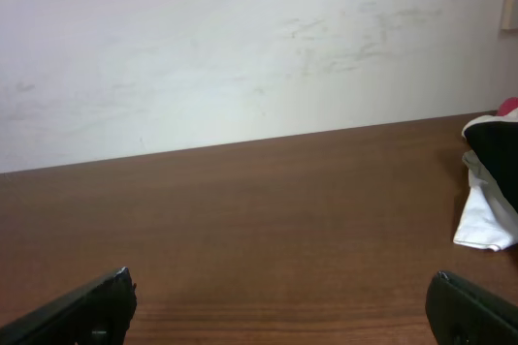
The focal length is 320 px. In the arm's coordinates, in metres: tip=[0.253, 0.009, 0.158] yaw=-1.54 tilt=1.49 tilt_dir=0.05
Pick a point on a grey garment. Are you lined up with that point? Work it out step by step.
Grey garment: pixel (510, 220)
Spot straight below the gripper: below the image
Error right in the image ≈ 0.214 m
Error up in the image ≈ 0.194 m
Image right, in the arm's axes = (cos(yaw), sin(yaw)) = (cos(-1.54), sin(-1.54)) = (0.031, -1.000)
Image up, in the arm's axes = (-sin(yaw), cos(yaw)) = (1.000, 0.031)
Move = error right · image right + error up · image up = 0.214 · (0.031, -1.000) + 0.194 · (1.000, 0.031) = (0.201, -0.208) m
Target = tip + move = (0.253, 0.009) + (0.201, -0.208) = (0.454, -0.199) m
Distance to move = √(0.201² + (-0.208)²) = 0.289 m
Lined up (within 0.02 m)? 0.289 ≥ 0.02, so no
